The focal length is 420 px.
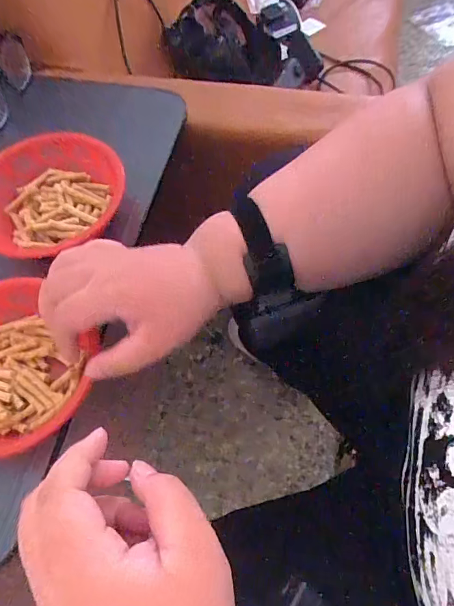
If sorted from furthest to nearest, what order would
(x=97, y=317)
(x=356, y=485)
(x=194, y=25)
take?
1. (x=194, y=25)
2. (x=356, y=485)
3. (x=97, y=317)

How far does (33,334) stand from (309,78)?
2.598 ft

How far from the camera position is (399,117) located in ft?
1.26

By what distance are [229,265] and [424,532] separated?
0.22 m

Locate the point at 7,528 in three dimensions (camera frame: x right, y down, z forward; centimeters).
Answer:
(-18.6, 19.2, 34.9)

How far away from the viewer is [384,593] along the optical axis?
14.30 inches

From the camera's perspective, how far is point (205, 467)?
2.650 feet

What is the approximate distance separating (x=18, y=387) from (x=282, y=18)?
1.01 meters

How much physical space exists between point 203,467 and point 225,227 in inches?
23.84

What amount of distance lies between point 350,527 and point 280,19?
1058 millimetres

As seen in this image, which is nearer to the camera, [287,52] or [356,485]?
[356,485]

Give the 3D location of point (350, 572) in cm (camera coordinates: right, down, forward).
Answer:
(12.1, 26.4, 38.2)

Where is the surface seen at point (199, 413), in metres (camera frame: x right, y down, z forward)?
(-0.058, 0.237, 0.878)

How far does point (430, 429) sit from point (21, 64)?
0.68m

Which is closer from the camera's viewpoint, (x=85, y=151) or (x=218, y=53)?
(x=85, y=151)

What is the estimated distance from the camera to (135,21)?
2.952ft

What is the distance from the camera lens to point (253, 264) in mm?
336

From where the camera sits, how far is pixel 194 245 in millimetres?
350

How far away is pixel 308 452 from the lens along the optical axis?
81.5 centimetres

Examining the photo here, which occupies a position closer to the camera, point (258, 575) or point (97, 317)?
point (97, 317)

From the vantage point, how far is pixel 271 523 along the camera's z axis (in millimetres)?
424

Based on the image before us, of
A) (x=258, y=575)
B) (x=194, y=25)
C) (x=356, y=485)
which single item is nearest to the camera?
(x=258, y=575)

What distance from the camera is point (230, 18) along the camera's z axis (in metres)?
0.83
